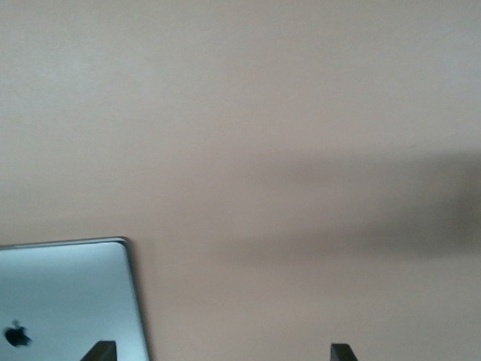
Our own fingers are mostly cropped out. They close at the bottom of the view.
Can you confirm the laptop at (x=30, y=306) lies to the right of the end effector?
no
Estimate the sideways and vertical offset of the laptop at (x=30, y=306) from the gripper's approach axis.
0.249 metres to the left and 0.074 metres down
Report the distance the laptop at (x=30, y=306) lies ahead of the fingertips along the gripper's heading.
0.260 metres
